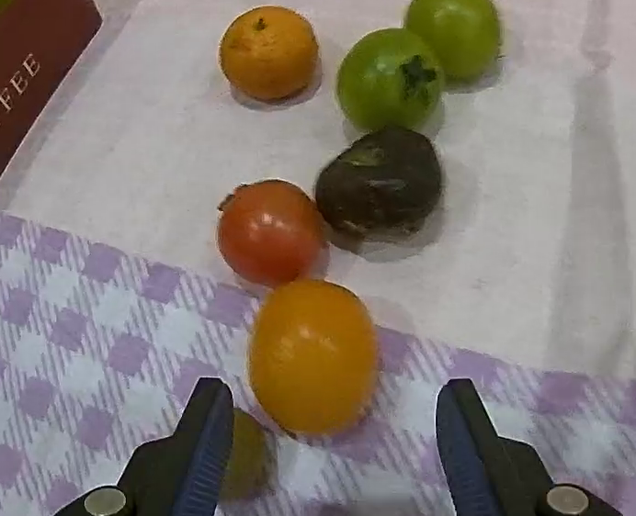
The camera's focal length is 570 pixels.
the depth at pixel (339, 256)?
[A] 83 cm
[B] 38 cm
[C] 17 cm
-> C
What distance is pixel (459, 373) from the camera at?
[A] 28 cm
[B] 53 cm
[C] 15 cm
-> C
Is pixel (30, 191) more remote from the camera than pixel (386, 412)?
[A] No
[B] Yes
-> B
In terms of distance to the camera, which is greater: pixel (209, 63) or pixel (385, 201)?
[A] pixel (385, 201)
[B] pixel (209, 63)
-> B
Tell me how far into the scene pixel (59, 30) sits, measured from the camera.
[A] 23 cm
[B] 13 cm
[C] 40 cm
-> A
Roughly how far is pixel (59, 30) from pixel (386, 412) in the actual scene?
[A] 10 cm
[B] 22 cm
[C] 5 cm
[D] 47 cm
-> B
